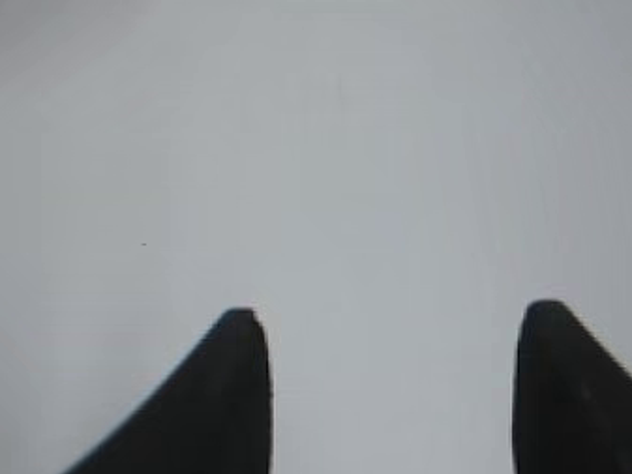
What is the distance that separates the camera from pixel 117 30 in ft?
1.416

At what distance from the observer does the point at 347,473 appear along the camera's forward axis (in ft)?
1.019

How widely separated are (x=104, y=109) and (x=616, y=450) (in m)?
0.353

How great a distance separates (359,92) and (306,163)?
0.045 meters

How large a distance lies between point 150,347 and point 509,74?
19.2 cm

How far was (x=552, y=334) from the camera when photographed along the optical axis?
4.18 inches

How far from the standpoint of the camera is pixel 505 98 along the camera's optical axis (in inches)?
15.45

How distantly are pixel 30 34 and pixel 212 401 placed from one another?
37.7 centimetres

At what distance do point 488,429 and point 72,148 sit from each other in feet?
0.678

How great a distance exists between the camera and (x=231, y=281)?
13.86 inches

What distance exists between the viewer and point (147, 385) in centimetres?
33.1

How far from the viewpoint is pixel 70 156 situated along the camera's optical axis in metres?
0.393

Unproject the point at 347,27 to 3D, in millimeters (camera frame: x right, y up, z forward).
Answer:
(15, 97, 422)

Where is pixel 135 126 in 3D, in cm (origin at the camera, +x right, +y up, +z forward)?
(-7.6, 4.7, 39.9)

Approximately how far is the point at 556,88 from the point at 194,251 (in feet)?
0.558

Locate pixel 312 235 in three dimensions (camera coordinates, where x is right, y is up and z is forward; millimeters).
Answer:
(-1, 1, 361)

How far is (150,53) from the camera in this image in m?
0.422

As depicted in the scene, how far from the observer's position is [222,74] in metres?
0.411
